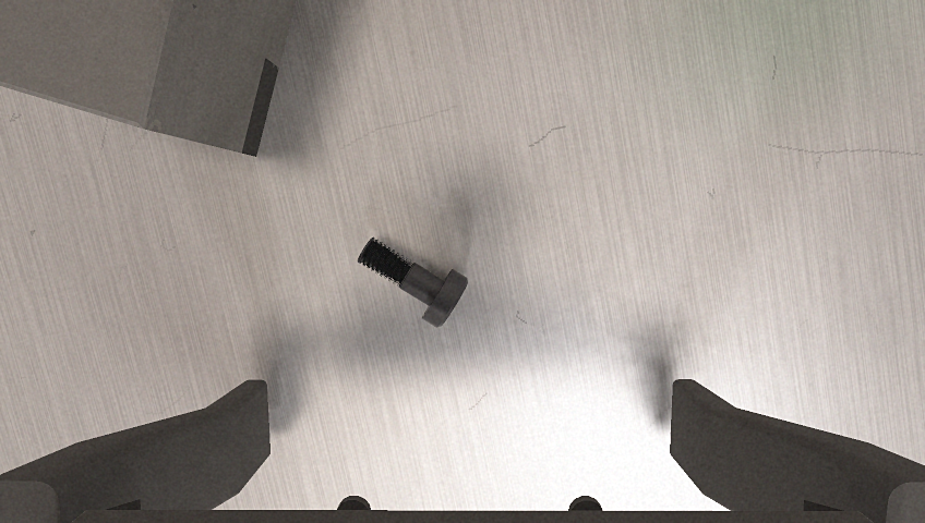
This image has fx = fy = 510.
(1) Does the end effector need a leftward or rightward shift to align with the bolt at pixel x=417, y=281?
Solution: Left, as far as I can tell.
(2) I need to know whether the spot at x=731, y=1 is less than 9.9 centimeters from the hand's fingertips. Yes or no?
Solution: no
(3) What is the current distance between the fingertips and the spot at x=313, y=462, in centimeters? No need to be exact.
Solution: My estimate: 5 centimeters.
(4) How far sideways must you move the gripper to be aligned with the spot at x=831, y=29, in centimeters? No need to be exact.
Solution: Roughly 9 centimeters right for the spot at x=831, y=29.
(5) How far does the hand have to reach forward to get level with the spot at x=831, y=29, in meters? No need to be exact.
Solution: Roughly 0.01 meters.
